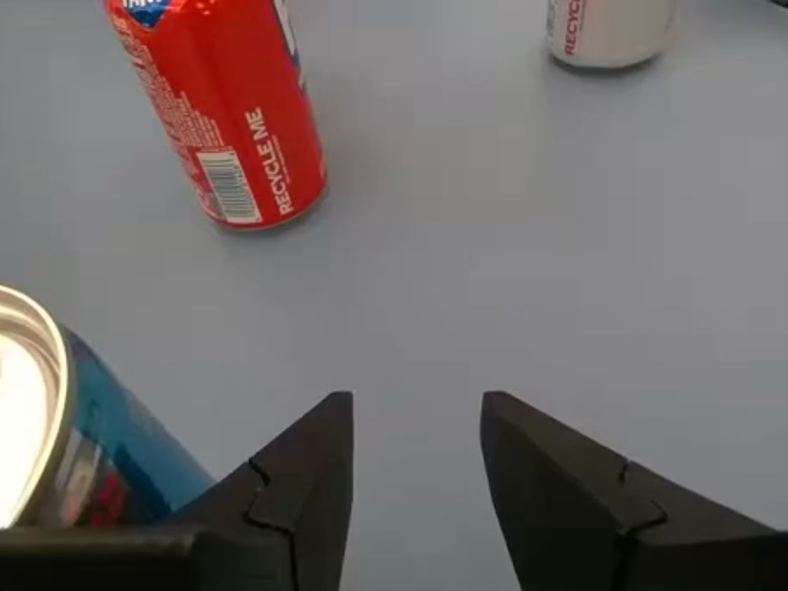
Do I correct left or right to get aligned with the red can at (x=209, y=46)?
Left

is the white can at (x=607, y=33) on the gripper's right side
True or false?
True

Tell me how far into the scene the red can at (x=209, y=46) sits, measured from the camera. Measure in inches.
7.7 inches

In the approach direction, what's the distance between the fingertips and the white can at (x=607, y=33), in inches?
8.7 inches

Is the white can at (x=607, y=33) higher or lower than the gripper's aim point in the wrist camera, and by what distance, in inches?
Up: 3.7 inches

